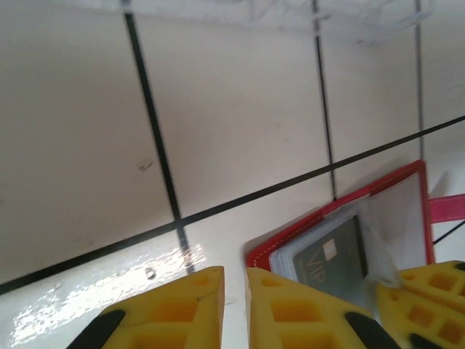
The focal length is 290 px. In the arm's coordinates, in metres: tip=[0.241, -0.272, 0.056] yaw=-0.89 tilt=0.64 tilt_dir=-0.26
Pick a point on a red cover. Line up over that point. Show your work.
Red cover: at (259, 256)
Spot straight below the gripper: (183, 241)
Error right in the image ≈ 0.040 m
Error up in the image ≈ -0.014 m
Image right, in the arm's axes = (cos(yaw), sin(yaw)) = (cos(-0.89), sin(-0.89)) = (0.629, -0.777)
Image up, in the arm's axes = (-sin(yaw), cos(yaw)) = (0.777, 0.629)
Move = error right · image right + error up · image up = 0.040 · (0.629, -0.777) + (-0.014) · (0.777, 0.629) = (0.014, -0.040) m
Goal = tip + move = (0.241, -0.272) + (0.014, -0.040) = (0.255, -0.312) m
Distance to move = √(0.014² + (-0.040)²) = 0.042 m
Already lined up (within 0.02 m)? 0.042 ≥ 0.02, so no
